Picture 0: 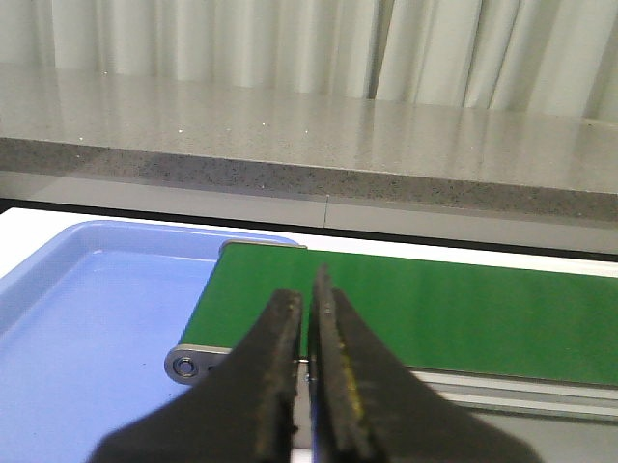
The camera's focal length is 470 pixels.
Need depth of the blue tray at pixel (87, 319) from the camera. It's 421 millimeters away.
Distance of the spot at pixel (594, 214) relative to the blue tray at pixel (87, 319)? Straight line: 591 millimeters.
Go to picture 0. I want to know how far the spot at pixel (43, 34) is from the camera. 1107 millimeters.
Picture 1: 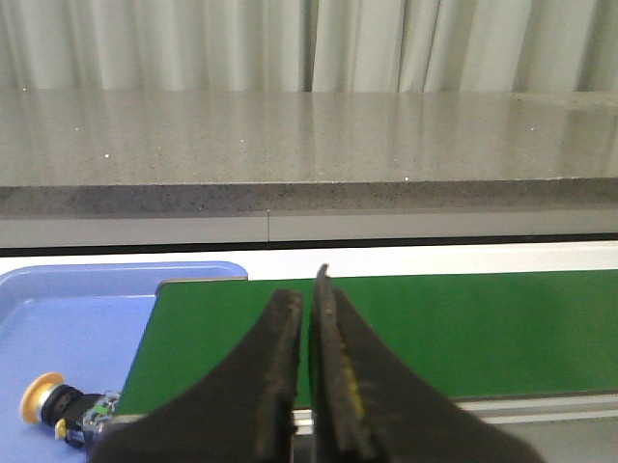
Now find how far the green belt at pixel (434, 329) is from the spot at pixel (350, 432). Best guess: 326 millimeters.
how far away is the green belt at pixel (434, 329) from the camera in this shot About 371 millimeters from the camera.
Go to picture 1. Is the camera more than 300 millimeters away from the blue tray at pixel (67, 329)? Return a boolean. true
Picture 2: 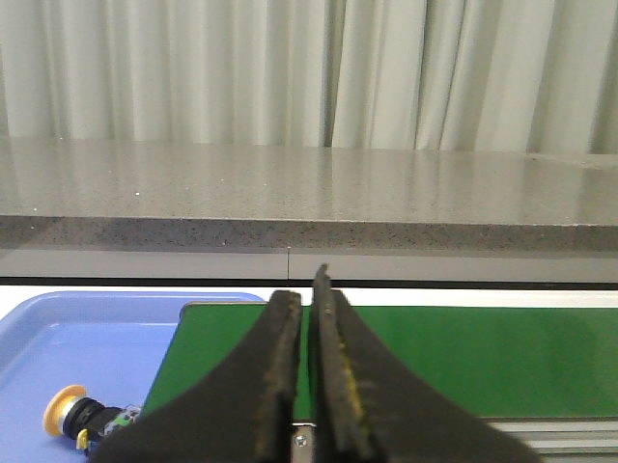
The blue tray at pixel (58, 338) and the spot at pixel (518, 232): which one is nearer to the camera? the blue tray at pixel (58, 338)
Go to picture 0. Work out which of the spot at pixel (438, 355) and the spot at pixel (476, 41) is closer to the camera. The spot at pixel (438, 355) is the nearer one.
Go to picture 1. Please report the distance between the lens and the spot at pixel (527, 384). Its depth is about 319 millimeters.
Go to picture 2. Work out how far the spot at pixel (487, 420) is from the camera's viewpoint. About 305 millimeters from the camera.
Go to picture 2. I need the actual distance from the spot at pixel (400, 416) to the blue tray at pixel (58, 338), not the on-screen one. Estimated: 523 millimeters.
